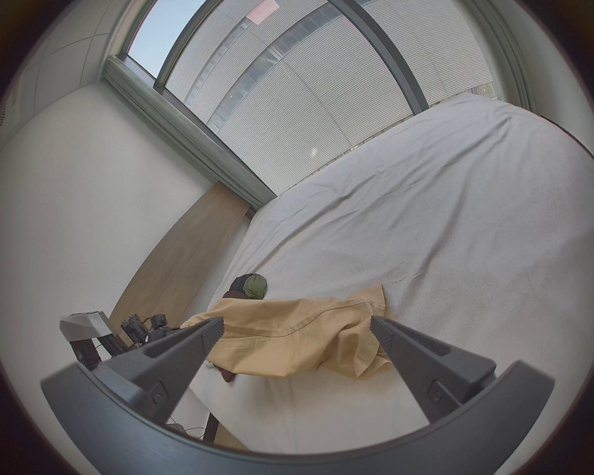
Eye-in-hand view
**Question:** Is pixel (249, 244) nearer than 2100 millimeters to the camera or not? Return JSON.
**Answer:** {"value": true}

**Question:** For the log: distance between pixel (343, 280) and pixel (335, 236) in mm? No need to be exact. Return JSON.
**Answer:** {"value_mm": 176}

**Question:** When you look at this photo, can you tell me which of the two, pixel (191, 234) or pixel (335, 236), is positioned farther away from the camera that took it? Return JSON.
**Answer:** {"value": "pixel (191, 234)"}

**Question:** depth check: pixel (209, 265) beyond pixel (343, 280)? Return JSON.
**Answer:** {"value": true}

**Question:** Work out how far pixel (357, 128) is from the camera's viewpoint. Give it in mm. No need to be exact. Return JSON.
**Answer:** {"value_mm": 981}

